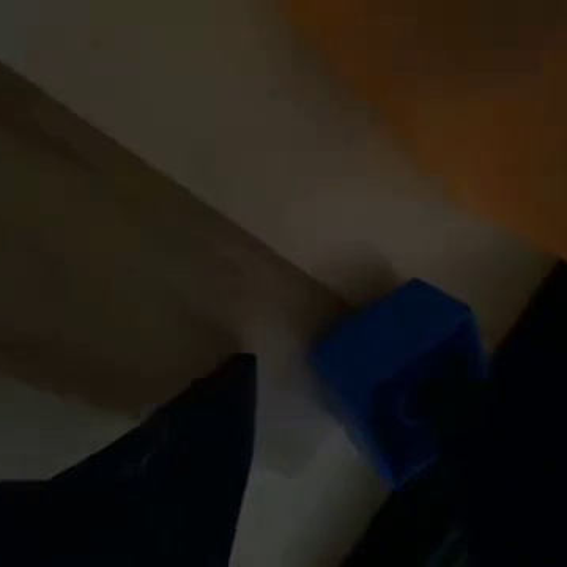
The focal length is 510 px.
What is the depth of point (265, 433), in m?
0.12
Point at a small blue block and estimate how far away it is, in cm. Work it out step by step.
Pixel: (405, 344)
Edges: (344, 419), (480, 339)
Size in the image = √((480 - 344)² + (419 - 339)²) = 158 px
True size ≈ 3.3 cm
Depth = focal length × true size / size in the image = 510 × 3.3 / 158 = 10.7 cm
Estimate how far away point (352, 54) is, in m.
0.09
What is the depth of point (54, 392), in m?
0.09
